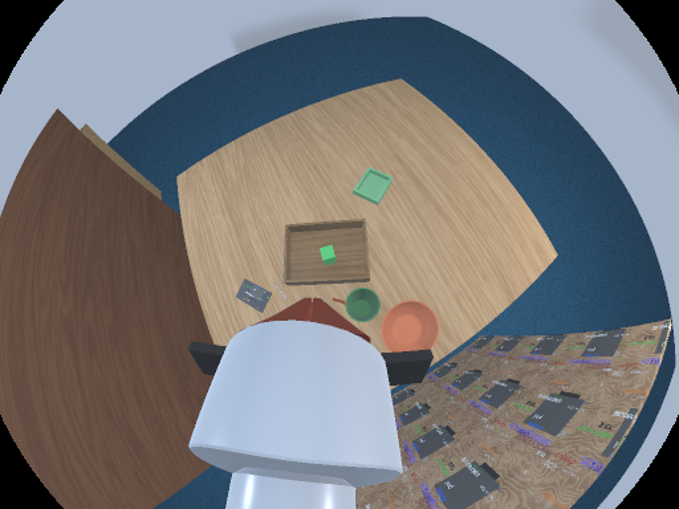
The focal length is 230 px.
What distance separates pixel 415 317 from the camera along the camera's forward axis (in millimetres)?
494

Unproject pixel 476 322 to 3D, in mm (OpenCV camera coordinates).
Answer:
(330, 164, 479)

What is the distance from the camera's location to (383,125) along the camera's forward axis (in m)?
0.682

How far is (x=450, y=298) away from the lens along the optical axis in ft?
1.652

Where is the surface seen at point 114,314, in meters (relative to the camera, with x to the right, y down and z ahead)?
(-0.505, 0.135, 0.338)

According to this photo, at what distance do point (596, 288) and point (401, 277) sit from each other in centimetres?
234.2

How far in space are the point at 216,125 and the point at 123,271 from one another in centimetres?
228.3

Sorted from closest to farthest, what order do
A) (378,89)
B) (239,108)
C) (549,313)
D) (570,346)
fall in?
(570,346) → (378,89) → (549,313) → (239,108)

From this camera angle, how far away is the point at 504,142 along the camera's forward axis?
1701 mm

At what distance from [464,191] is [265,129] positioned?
0.686 meters

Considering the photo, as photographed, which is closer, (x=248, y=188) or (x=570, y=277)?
(x=248, y=188)

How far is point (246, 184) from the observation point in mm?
645

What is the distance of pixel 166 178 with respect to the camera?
185.7 cm

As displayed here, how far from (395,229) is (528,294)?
1455 millimetres

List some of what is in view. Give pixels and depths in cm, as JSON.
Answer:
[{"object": "tray", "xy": [373, 186], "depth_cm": 60.5}, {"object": "cup", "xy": [362, 304], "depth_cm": 51.3}, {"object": "bowl", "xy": [410, 326], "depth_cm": 48.9}, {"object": "block", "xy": [328, 255], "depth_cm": 51.0}, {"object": "card", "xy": [253, 294], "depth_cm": 54.0}]

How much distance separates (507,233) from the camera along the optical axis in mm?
540

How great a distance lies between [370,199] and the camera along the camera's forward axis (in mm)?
582

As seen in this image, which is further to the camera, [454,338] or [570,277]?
[570,277]
